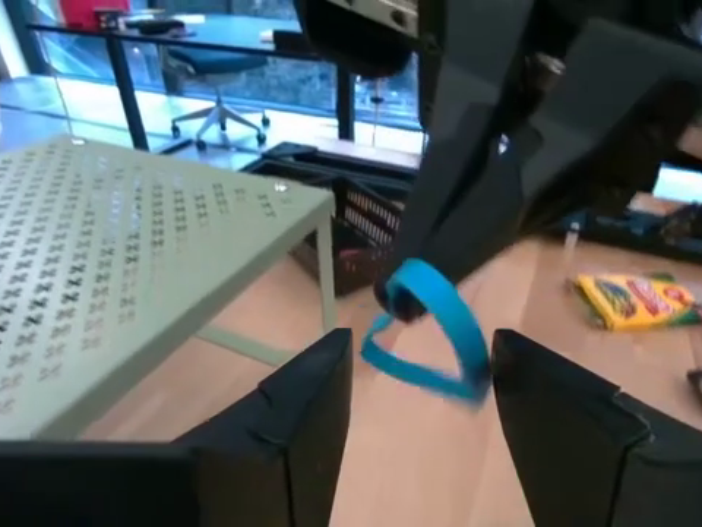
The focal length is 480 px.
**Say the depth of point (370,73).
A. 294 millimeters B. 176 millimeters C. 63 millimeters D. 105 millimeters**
B

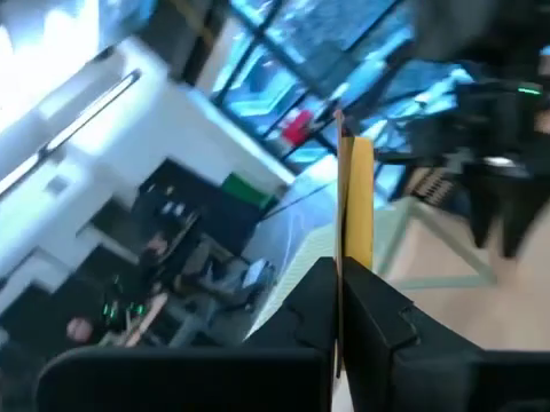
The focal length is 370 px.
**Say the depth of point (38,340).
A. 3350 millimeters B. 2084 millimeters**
A

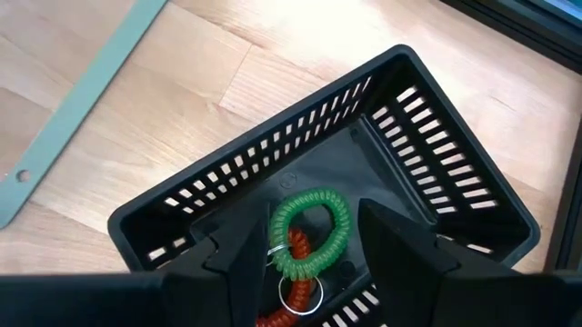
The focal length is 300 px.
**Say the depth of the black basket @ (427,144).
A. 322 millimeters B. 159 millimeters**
B

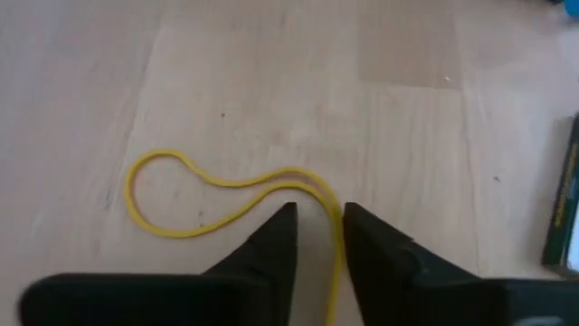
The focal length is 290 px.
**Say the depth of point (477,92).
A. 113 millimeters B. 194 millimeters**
A

